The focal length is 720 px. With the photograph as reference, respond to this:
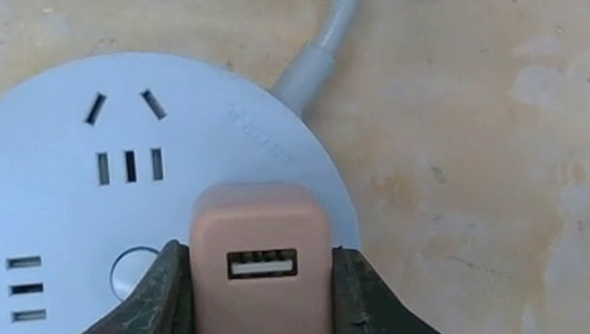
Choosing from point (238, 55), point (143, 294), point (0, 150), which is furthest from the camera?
point (238, 55)

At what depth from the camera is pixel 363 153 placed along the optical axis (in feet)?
0.720

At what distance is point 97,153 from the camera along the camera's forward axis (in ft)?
0.550

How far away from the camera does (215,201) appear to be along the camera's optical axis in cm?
14.0

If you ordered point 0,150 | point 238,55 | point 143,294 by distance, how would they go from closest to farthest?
1. point 143,294
2. point 0,150
3. point 238,55

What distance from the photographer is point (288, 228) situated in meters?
0.128

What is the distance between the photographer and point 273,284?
12.8 centimetres

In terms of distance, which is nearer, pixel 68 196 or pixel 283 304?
pixel 283 304

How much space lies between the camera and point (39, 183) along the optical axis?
16.7cm

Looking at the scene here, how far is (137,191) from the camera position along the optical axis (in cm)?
16.9

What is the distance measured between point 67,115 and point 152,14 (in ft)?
0.187

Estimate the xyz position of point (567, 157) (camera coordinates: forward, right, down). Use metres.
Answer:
(0.226, 0.086, -0.003)

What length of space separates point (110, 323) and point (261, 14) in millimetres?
134

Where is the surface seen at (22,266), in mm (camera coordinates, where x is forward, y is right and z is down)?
(167, -63, 23)

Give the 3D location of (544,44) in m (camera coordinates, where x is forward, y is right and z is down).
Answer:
(0.224, 0.078, -0.038)

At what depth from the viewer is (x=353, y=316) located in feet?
0.341

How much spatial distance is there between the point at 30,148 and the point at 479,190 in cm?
13.2

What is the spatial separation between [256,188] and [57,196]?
0.157ft

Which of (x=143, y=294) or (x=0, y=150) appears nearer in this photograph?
(x=143, y=294)

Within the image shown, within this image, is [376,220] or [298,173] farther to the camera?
[376,220]

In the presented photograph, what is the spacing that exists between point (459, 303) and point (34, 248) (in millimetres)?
128

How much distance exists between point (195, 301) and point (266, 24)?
0.124 m

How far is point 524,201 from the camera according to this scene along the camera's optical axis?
225 mm
